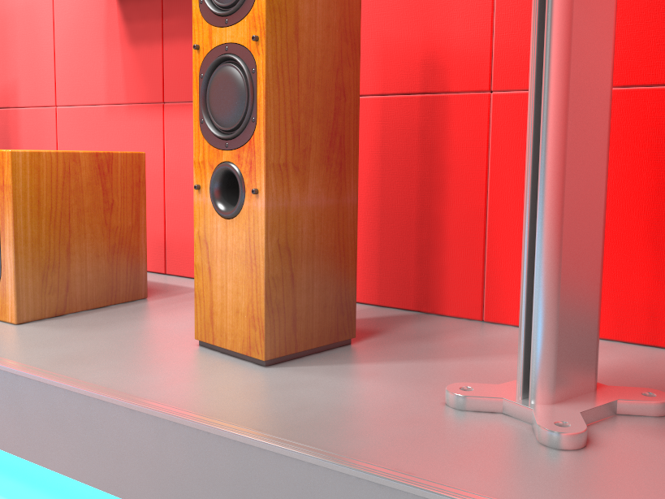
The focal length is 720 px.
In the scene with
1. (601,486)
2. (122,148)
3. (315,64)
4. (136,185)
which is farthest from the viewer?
(122,148)

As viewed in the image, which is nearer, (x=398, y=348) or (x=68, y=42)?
(x=398, y=348)

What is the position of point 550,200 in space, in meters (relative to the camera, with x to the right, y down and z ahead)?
(0.29, -0.07, 0.96)

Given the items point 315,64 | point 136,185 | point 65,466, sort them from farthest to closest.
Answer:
point 136,185 > point 315,64 > point 65,466

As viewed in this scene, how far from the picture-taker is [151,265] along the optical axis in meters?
2.18

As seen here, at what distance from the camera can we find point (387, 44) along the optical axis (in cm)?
165

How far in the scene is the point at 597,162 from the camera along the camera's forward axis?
3.26ft

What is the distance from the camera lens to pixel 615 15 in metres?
0.98

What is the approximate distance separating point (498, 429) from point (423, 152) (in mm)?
802

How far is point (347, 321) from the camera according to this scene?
137 cm

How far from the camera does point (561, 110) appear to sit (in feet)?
3.09

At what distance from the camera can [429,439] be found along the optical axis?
3.06 feet

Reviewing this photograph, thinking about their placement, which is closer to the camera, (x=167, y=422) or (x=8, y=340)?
(x=167, y=422)

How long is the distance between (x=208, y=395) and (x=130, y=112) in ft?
4.28

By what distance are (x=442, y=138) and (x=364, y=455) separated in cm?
89

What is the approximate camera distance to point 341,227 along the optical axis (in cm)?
133

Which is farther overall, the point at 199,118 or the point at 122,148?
the point at 122,148

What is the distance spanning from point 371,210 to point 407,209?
0.32 ft

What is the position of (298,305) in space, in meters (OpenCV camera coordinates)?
(-0.06, 0.10, 1.27)

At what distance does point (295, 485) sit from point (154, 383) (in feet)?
1.17

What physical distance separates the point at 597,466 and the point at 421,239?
849 millimetres

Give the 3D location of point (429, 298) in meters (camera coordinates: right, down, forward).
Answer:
(0.22, 0.11, 1.65)

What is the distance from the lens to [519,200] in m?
1.51
